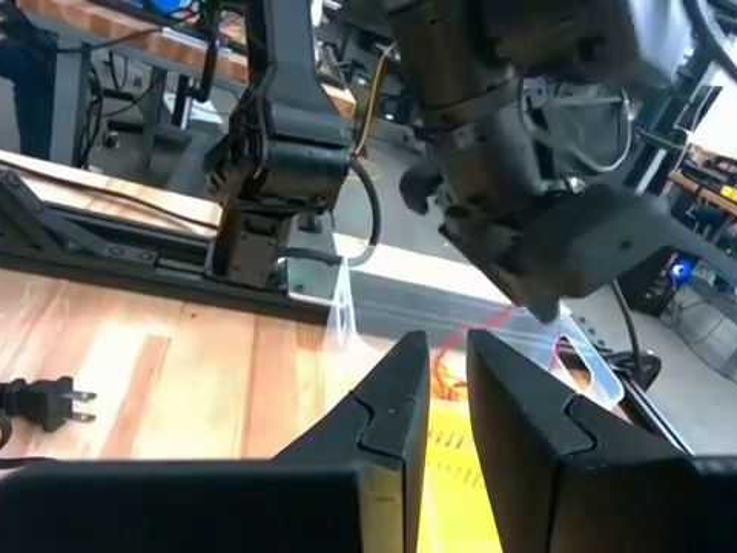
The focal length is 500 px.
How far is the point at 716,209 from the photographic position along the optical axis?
3073 millimetres

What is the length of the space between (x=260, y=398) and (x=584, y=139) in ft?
0.830

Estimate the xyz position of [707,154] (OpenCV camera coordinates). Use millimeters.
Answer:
(2509, -905, 3467)

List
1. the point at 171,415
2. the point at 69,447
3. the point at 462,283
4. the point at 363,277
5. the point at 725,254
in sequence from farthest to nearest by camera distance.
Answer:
the point at 725,254 > the point at 462,283 > the point at 363,277 > the point at 171,415 > the point at 69,447

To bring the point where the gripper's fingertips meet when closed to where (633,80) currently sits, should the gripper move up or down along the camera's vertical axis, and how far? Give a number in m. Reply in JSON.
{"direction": "up", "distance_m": 0.089}

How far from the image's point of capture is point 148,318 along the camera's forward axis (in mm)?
366

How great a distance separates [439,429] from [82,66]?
1.338 meters

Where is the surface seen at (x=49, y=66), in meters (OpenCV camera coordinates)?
(-0.774, -0.512, 1.271)

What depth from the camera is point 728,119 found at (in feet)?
11.189

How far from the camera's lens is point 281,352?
1.250 feet

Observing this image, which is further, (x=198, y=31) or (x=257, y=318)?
(x=198, y=31)

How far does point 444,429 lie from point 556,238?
0.451 feet

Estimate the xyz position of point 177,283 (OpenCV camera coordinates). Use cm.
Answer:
(-14.2, 0.5, 38.7)

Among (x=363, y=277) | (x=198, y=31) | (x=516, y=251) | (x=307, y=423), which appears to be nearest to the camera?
(x=516, y=251)

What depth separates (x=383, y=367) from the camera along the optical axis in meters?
0.085

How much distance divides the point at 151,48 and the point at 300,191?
3.577 feet

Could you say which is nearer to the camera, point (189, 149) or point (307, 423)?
point (307, 423)

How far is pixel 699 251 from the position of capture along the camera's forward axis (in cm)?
281.4

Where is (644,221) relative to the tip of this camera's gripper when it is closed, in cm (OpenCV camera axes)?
(9.9, -4.1, 9.8)

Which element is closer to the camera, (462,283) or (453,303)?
(453,303)

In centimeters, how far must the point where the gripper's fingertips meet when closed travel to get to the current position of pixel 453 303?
38.7

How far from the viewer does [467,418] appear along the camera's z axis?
0.967 feet

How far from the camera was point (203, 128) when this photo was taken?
2.683 m

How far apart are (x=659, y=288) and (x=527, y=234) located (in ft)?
10.785

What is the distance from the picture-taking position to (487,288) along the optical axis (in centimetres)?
54.5

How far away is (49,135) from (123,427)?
52.53 inches

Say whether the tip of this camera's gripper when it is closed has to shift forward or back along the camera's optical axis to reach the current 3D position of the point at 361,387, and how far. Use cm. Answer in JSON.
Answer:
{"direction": "back", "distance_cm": 3.0}
